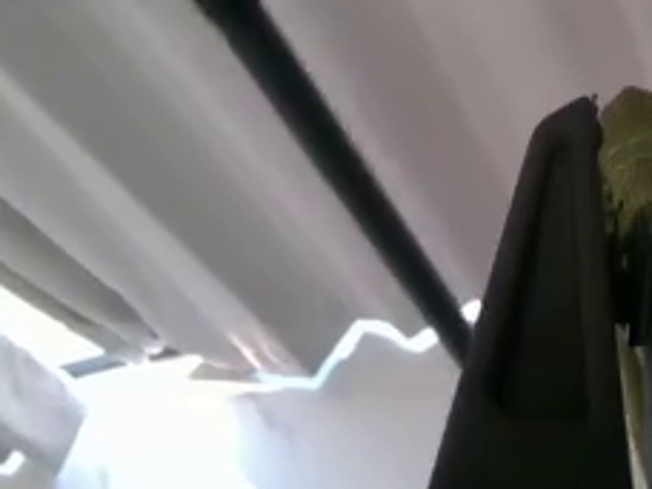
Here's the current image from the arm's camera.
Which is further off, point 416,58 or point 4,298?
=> Point 4,298.
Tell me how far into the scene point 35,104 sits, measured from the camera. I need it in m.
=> About 1.30m.
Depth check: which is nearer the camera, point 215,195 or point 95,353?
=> Point 215,195.
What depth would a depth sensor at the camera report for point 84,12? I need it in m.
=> About 1.22m.
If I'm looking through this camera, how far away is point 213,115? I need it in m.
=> About 1.31m.
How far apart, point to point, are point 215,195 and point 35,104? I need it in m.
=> About 0.28m.
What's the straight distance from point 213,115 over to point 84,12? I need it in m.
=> About 0.21m.
